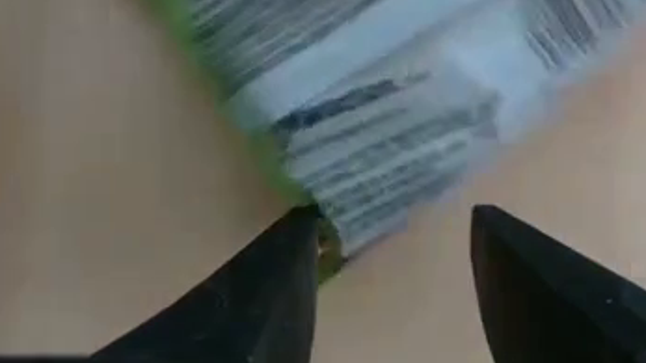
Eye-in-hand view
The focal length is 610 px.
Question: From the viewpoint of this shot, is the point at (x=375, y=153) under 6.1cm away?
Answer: no

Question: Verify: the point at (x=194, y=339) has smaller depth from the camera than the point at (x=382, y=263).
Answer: yes

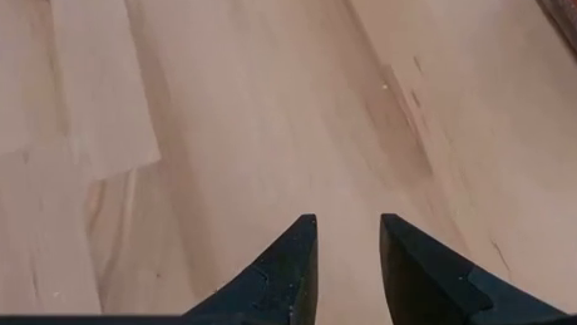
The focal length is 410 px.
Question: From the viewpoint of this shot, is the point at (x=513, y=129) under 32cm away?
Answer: yes

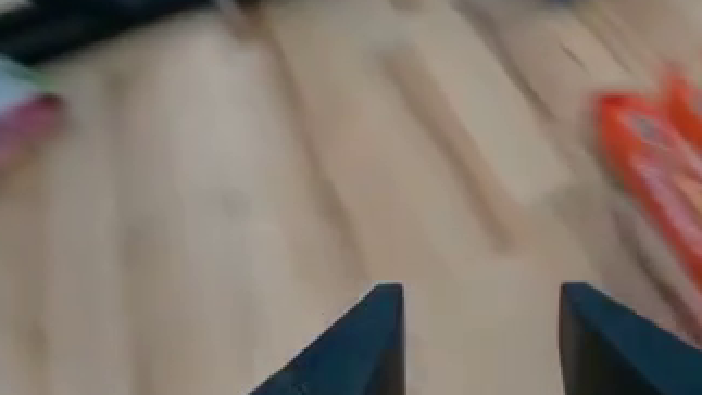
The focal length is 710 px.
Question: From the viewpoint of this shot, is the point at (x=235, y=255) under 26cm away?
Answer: no

